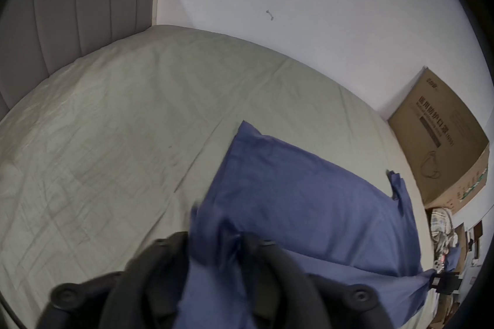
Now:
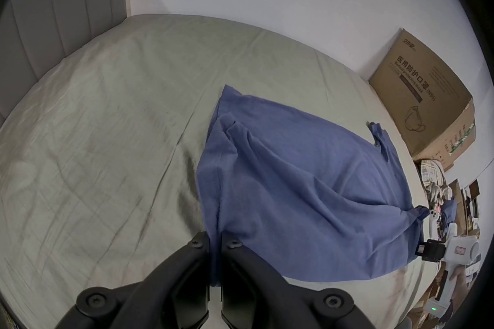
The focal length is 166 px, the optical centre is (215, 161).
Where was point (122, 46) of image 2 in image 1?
[138, 56]
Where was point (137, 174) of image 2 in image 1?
[123, 219]
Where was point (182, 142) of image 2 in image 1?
[181, 190]
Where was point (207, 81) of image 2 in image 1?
[222, 112]
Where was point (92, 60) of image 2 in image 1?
[104, 67]
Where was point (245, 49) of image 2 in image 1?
[269, 78]
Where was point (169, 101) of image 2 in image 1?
[174, 132]
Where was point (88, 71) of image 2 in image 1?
[97, 78]
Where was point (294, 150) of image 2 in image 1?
[310, 211]
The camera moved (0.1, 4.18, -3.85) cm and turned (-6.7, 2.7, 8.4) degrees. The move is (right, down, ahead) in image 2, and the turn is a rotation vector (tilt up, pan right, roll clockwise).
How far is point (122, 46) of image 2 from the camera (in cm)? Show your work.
In image 1: (138, 56)
Lens distortion: too large to triangulate
Estimated depth ≈ 36.2 cm
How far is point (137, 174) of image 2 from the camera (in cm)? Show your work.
In image 1: (123, 219)
Lens distortion: too large to triangulate
Estimated depth ≈ 19.2 cm
